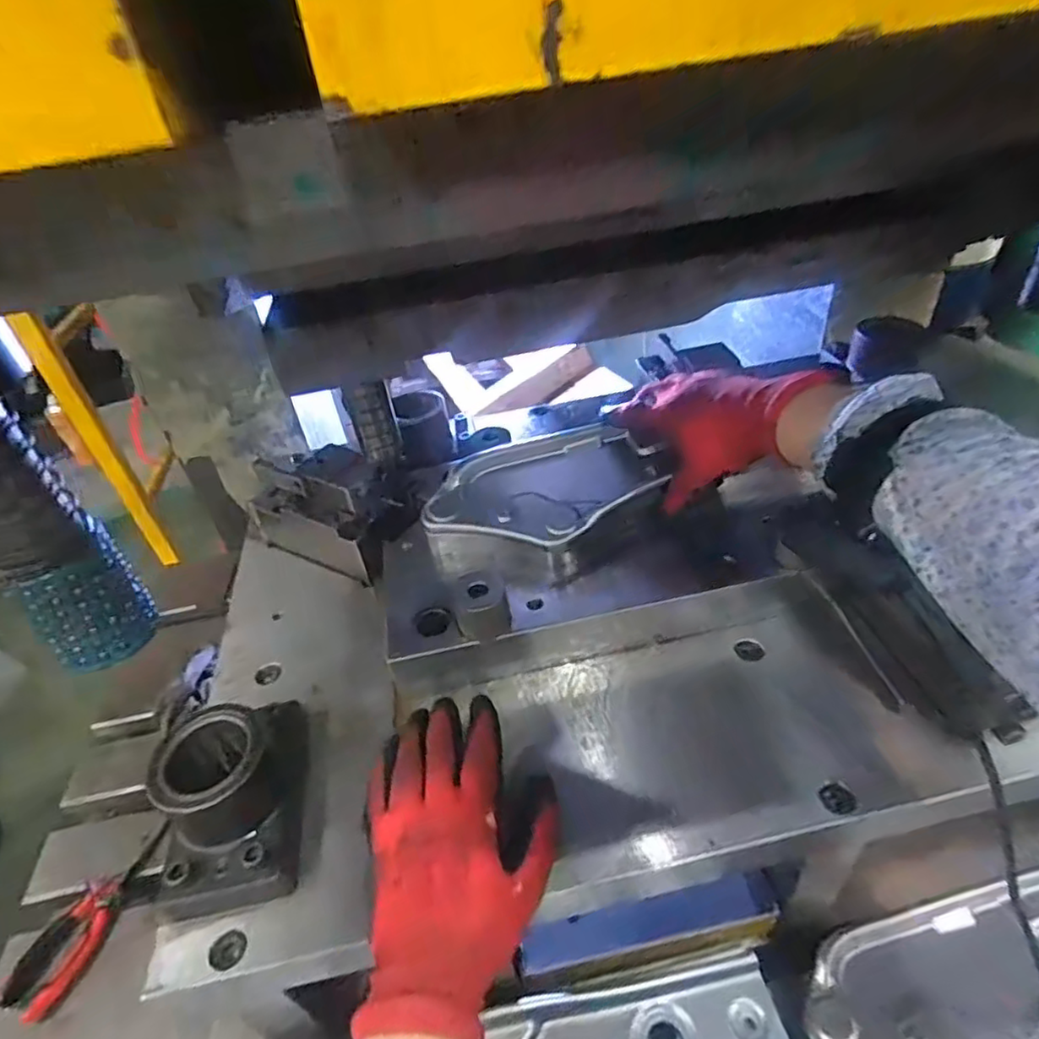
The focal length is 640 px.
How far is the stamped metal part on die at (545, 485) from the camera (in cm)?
54.7
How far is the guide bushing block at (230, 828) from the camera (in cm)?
41.2
